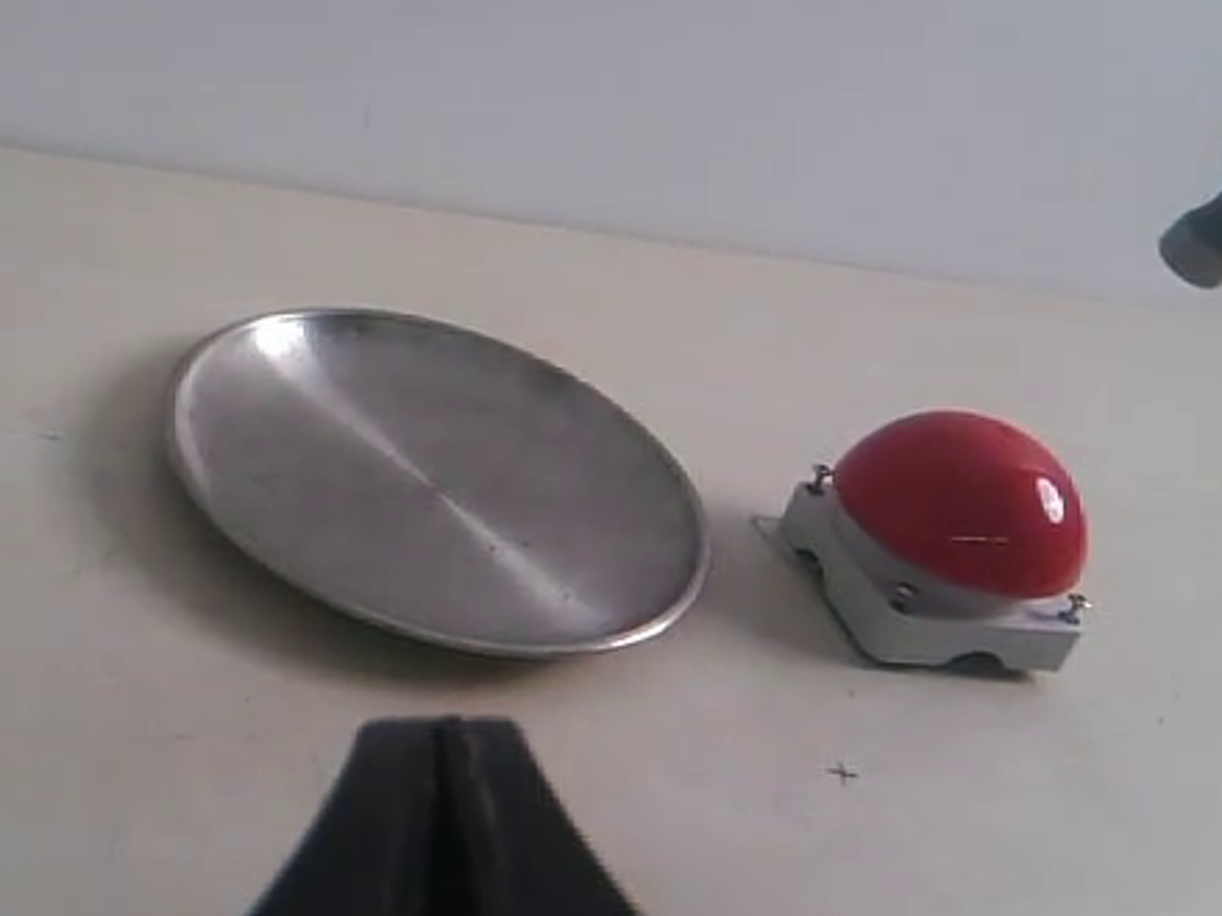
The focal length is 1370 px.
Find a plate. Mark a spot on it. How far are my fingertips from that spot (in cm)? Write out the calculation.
Where the fingertips would meet: at (453, 818), depth ≈ 12.0 cm
Plate: at (405, 466), depth ≈ 51.1 cm
Ahead = object depth - fingertip depth = 51.1 - 12.0 = 39.1 cm
Right of the fingertips ≈ -1.3 cm
Down from the fingertips ≈ -2.7 cm
Straight-line distance = sqrt(ahead^2 + right^2 + down^2) = sqrt(39.1^2 + (-1.3)^2 + (-2.7)^2) = 39.2 cm
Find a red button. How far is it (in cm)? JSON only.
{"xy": [956, 494], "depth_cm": 48.7}
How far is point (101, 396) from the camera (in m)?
0.496
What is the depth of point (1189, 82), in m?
0.823
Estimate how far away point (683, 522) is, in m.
0.507
